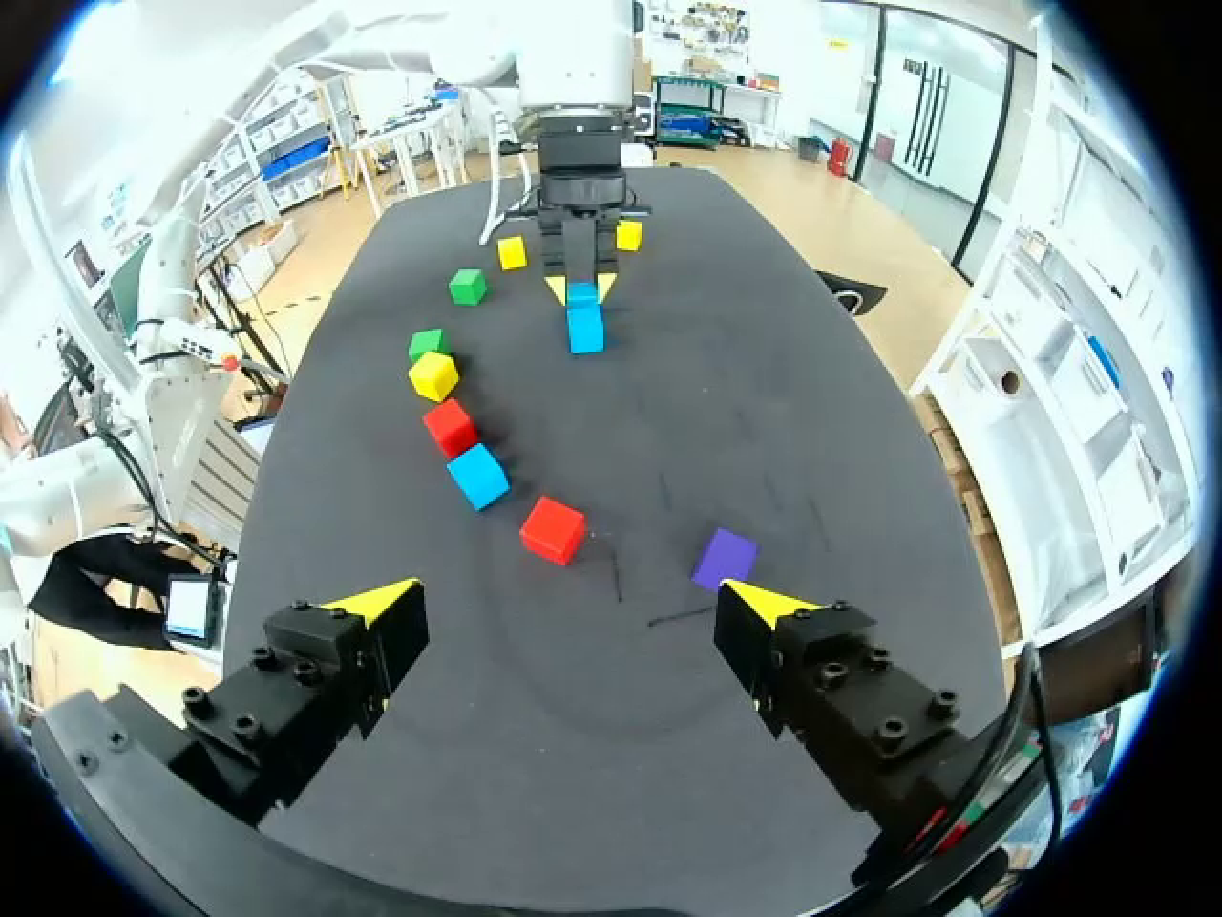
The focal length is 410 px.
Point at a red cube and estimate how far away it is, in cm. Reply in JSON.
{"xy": [554, 530], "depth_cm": 24.6}
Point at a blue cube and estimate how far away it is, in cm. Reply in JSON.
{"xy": [478, 472], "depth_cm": 27.1}
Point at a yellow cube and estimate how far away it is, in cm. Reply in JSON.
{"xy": [434, 373], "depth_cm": 32.5}
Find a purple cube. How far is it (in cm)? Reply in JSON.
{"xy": [728, 558], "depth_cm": 22.9}
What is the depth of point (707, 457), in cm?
30.5
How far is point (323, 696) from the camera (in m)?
0.05
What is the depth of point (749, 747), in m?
0.18
